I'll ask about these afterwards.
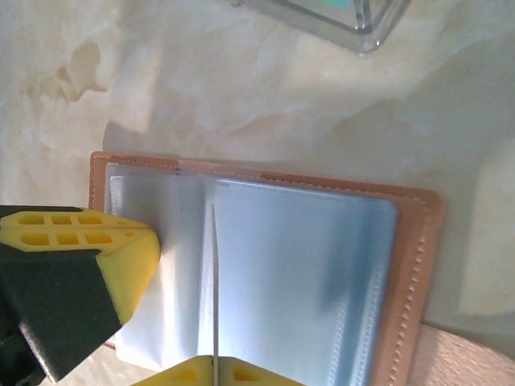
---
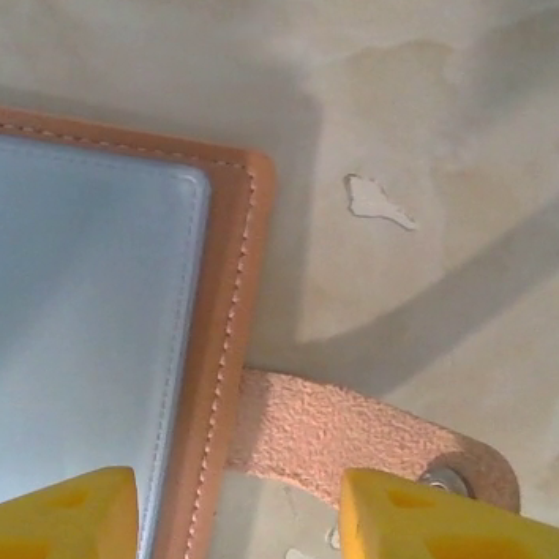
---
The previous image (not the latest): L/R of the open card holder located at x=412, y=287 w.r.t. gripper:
right
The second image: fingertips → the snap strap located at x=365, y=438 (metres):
0.04
